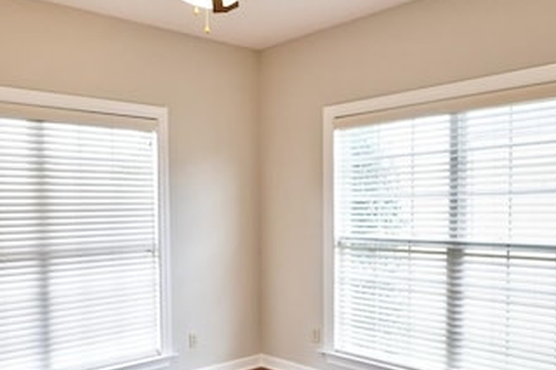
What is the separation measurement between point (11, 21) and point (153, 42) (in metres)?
1.03

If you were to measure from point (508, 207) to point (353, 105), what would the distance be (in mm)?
1227

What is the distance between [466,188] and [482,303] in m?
0.69

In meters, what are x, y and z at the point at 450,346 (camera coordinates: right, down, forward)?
(1.05, 1.01, 3.57)

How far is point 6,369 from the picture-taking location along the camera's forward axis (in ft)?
9.93

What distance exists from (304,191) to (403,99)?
3.34 feet

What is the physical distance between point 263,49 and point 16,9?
2025mm

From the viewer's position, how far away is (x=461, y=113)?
3549 mm

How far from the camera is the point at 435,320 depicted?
3.64m

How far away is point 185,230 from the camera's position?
4.05 m

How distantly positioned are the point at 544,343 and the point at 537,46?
1598 millimetres

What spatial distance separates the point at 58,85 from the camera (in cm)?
335

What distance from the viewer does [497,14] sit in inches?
134

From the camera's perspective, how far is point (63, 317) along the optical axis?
3.32 metres

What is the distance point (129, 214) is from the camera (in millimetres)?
3704

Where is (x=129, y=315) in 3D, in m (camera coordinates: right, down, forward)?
(-1.03, 0.90, 3.67)

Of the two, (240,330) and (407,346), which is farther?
(240,330)

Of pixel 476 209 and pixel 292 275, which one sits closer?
pixel 476 209

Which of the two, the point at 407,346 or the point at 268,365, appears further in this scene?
the point at 268,365

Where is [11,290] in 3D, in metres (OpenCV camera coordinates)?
(-1.59, 0.63, 3.07)

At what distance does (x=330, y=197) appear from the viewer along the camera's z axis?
164 inches
